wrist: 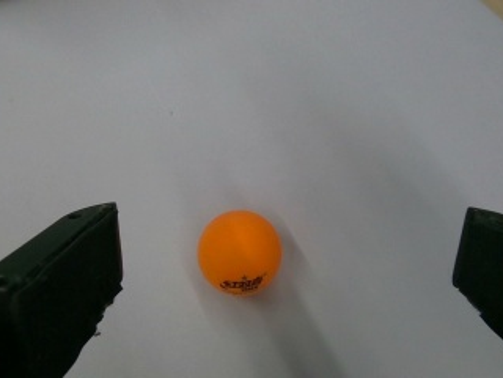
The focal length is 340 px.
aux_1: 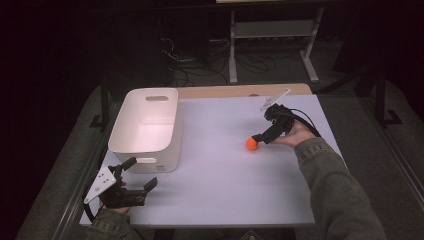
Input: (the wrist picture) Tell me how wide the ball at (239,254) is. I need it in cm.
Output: 3.9 cm
